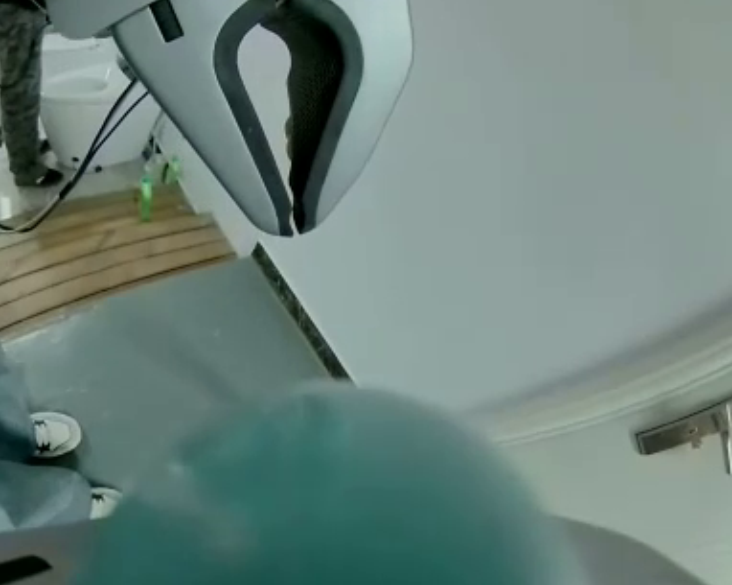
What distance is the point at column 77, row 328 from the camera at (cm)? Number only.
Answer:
69
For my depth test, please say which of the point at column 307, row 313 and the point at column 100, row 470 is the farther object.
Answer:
point at column 307, row 313
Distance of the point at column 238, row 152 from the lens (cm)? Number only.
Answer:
11
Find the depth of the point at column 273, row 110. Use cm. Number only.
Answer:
99
